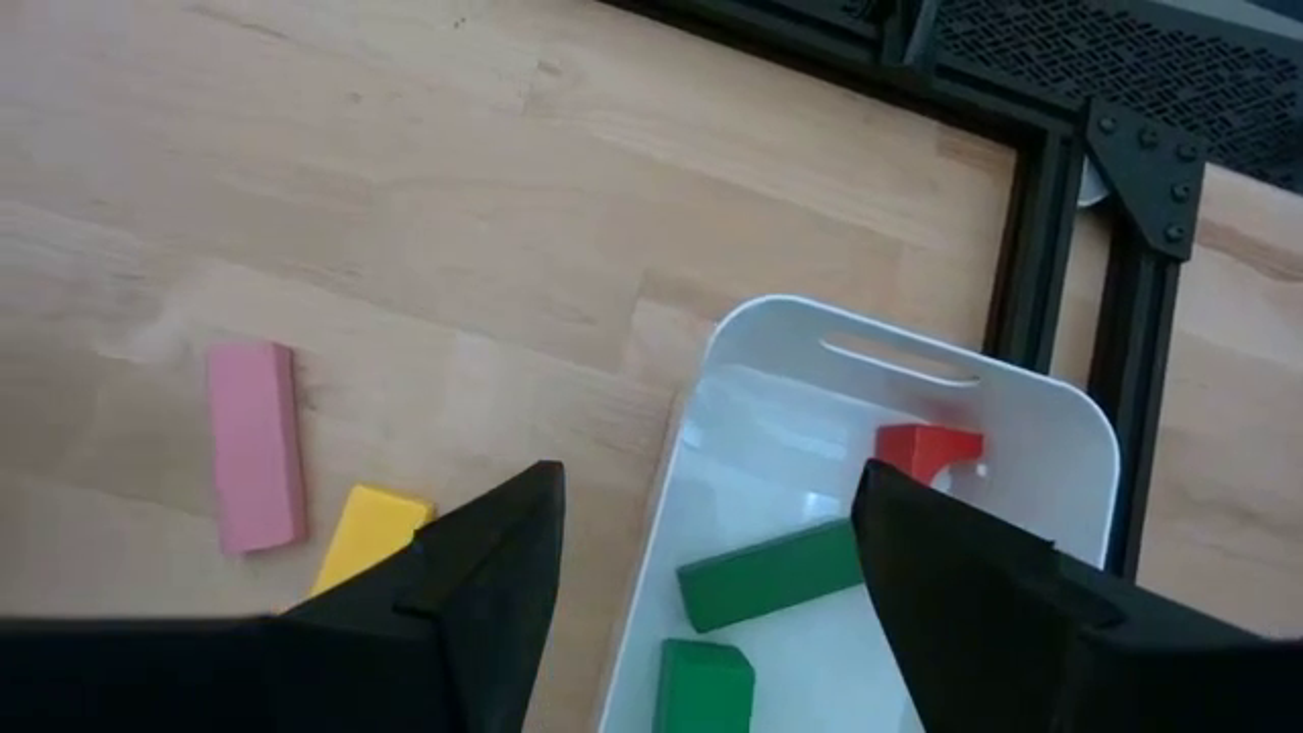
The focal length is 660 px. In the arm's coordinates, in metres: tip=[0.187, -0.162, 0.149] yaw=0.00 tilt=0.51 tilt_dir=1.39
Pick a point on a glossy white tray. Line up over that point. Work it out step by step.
Glossy white tray: at (795, 448)
Where the gripper would land: (643, 469)
Offset right in the image ≈ 0.064 m
Offset up in the image ≈ 0.008 m
Image right, in the arm's axes = (cos(yaw), sin(yaw)) = (cos(0.00), sin(0.00)) = (1.000, 0.000)
Image up, in the arm's axes = (-sin(yaw), cos(yaw)) = (0.000, 1.000)
Move = offset right × image right + offset up × image up = 0.064 × (1.000, 0.000) + 0.008 × (0.000, 1.000) = (0.064, 0.008) m
Target = tip + move = (0.187, -0.162) + (0.064, 0.008) = (0.251, -0.154) m
Length of the move = √(0.064² + 0.008²) = 0.064 m
Lined up to begin with (within 0.02 m)? 0.064 ≥ 0.02, so no
